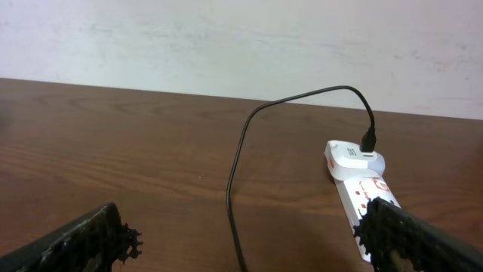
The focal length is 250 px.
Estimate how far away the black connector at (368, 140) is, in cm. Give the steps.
Real span ≈ 3.6 cm
Edge pixels: (366, 152), (371, 127)
Span in pixels = √((371 − 366)² + (152 − 127)²) = 25 px
Distance from the camera = focal length × real span ÷ span in pixels = 250 × 3.6 ÷ 25 = 36.0 cm
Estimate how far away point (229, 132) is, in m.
0.47
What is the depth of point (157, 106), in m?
0.56
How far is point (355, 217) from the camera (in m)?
0.29
